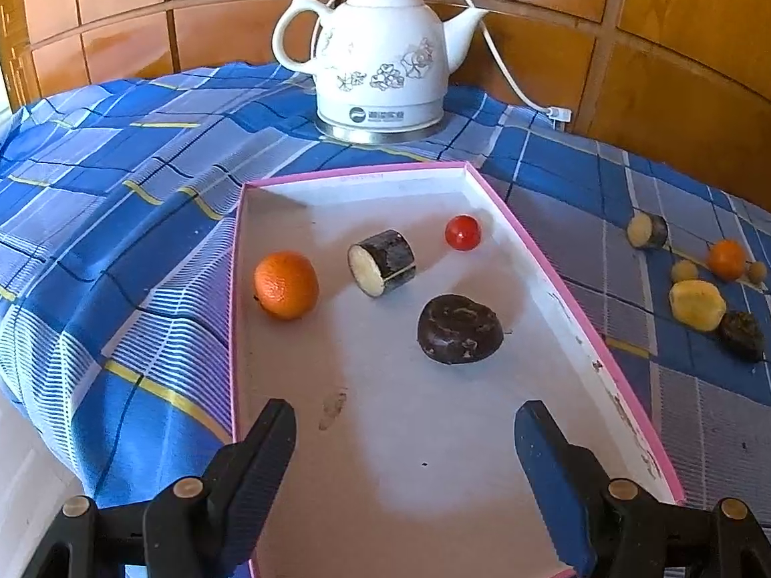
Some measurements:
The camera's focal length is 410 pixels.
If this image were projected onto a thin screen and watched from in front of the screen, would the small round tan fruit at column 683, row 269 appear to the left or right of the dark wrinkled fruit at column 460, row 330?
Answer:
right
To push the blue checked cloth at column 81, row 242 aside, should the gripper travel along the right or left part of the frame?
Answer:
left
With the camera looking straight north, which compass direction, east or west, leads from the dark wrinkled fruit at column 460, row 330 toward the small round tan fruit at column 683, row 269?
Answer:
east
